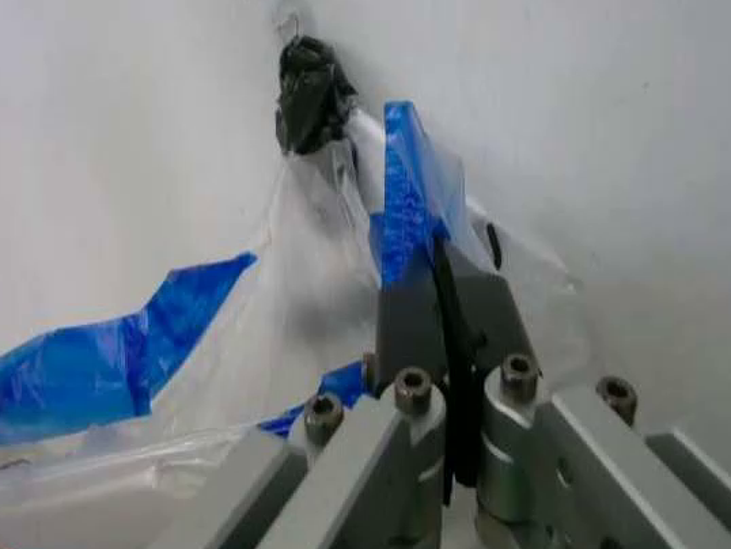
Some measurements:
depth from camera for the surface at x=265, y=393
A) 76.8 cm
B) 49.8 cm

B

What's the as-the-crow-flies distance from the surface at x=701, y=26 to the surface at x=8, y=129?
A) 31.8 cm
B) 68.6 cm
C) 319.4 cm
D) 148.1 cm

B

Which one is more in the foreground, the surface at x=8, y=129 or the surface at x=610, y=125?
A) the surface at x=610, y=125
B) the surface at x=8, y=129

A

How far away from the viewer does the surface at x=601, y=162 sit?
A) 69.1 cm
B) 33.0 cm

B

